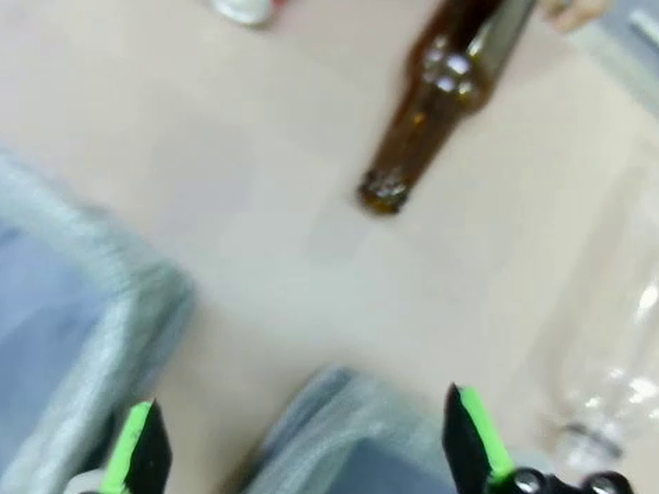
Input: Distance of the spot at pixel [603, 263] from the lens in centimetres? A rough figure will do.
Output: Roughly 28 centimeters.
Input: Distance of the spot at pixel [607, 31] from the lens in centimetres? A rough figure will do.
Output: Roughly 114 centimeters.
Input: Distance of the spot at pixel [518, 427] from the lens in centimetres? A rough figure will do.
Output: Roughly 25 centimeters.
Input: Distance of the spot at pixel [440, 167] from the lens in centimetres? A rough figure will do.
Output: Roughly 27 centimeters.
